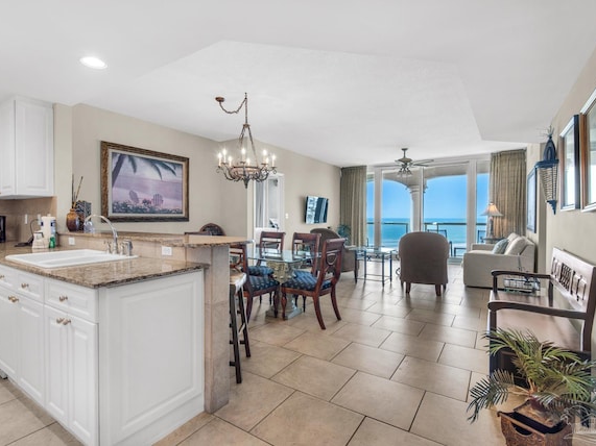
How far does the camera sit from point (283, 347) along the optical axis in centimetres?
284

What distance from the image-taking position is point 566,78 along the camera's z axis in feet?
7.68

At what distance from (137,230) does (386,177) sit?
22.1 ft

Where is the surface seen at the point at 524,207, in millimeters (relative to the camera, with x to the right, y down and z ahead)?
(4765, -318, 6795)

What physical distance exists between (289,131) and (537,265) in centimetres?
429

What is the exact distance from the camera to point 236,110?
165 inches

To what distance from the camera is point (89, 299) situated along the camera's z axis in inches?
57.1

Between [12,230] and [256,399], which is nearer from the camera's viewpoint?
[256,399]

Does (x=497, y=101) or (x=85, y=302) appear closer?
(x=85, y=302)

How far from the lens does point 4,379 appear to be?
2237 mm

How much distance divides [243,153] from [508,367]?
3831 millimetres

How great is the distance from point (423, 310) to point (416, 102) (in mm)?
2579

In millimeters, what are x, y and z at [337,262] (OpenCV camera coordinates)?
(439, 435, 3552)

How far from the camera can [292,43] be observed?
2023 mm

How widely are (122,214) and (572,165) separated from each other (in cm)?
486

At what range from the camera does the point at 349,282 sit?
5.56 m

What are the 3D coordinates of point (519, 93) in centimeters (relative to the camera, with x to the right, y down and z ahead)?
(177, -104, 259)

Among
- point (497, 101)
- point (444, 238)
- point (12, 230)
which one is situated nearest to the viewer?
point (497, 101)

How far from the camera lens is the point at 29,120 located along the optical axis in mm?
3007

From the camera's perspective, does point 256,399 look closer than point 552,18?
No

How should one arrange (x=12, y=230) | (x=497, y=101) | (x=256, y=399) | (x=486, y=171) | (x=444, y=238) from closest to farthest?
1. (x=256, y=399)
2. (x=497, y=101)
3. (x=12, y=230)
4. (x=444, y=238)
5. (x=486, y=171)

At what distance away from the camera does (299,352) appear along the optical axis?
8.96 feet

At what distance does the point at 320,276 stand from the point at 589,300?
209 centimetres
